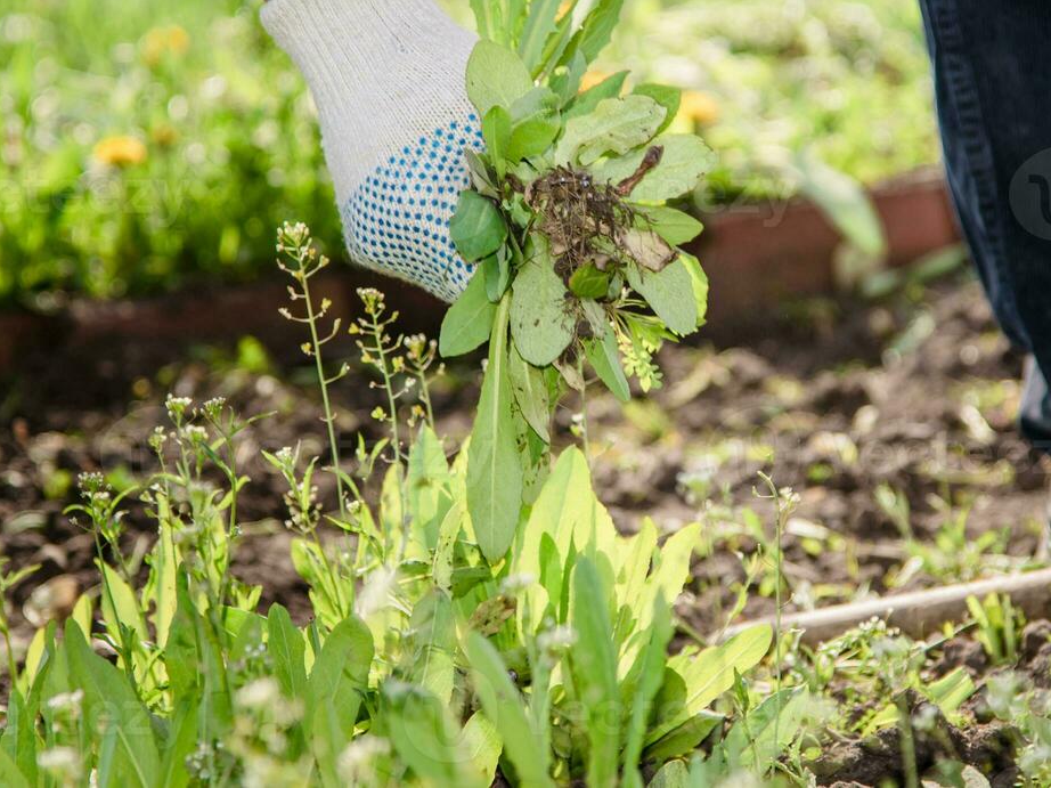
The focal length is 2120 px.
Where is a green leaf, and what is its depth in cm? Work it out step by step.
Position in the image: (495, 452)
Endpoints: (491, 559), (508, 292)
Apparent span = √((508 − 491)² + (559 − 292)²) = 268 px
Real span ≈ 11.6 cm
Depth = focal length × real span ÷ apparent span = 2120 × 11.6 ÷ 268 = 91.8 cm
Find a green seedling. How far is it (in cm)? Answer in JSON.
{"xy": [560, 154], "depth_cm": 92.1}
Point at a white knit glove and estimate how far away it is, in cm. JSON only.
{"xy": [387, 104], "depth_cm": 94.5}
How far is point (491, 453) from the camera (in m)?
0.917
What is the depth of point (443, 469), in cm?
98.1
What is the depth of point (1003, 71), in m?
1.173
